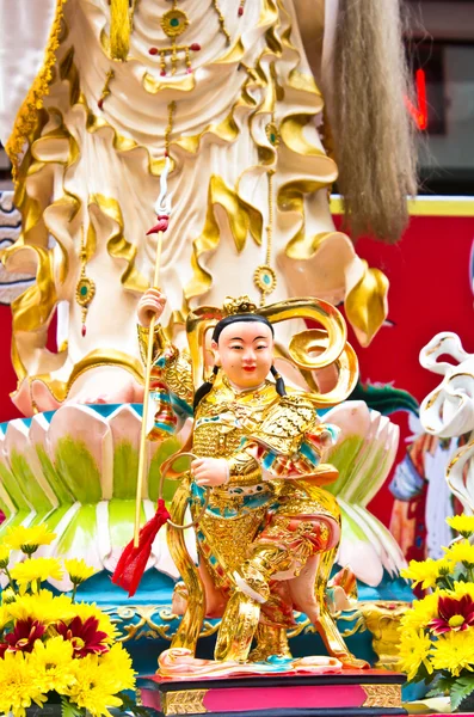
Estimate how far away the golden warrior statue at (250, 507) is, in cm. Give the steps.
Edge pixels: (247, 300), (261, 659)
Actual size ≈ 36.8 cm
Size in pixels = √((261 − 247)² + (659 − 300)²) = 359 px
Focal length ≈ 3700 px
Distance from the camera = focal length × actual size ÷ size in pixels = 3700 × 36.8 ÷ 359 = 379.3 cm
